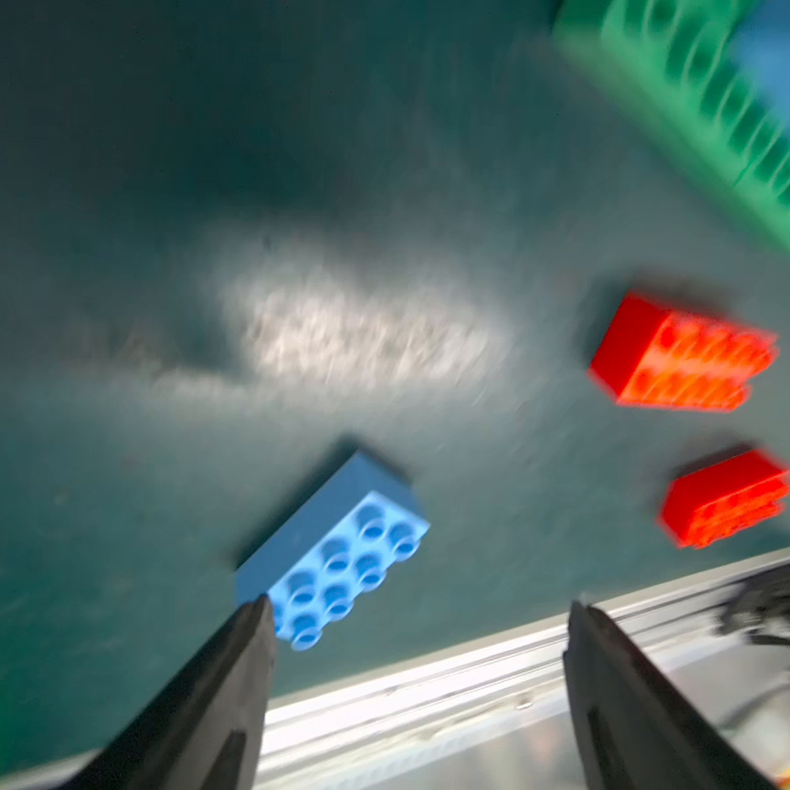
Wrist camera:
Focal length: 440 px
With respect to the gripper tips, the lateral displacement of the smaller blue brick seen at <356, 530> is 2 cm left.
Straight-line range from the fingertips to the green brick seen at <650, 47>: 13 cm.
Along the tool axis, the smaller blue brick seen at <356, 530> sits beyond the tool tip by 4 cm.
